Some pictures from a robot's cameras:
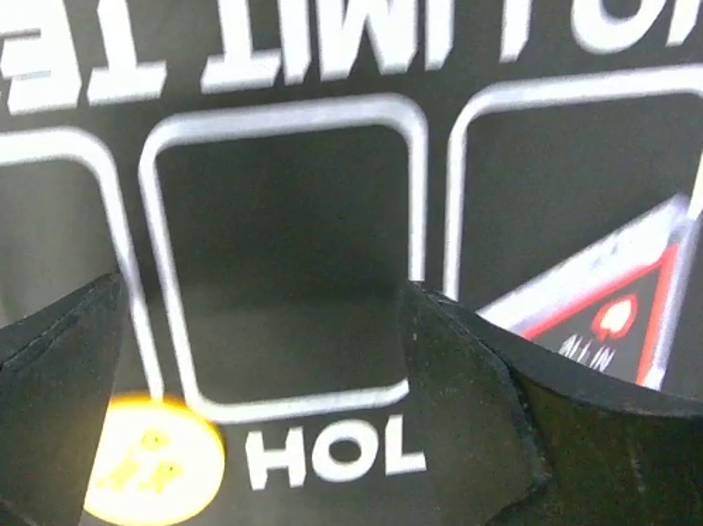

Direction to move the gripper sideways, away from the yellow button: right.
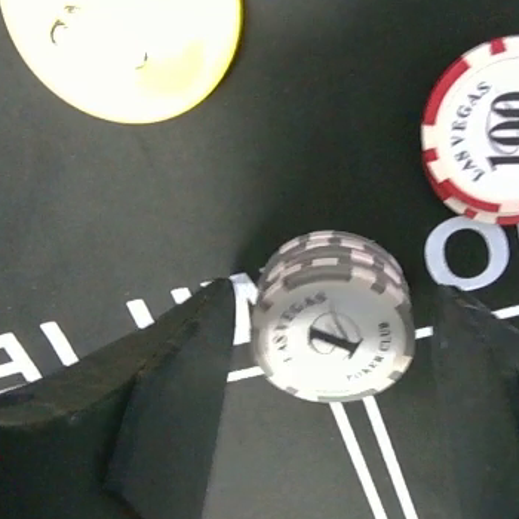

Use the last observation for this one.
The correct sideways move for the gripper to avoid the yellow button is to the right.
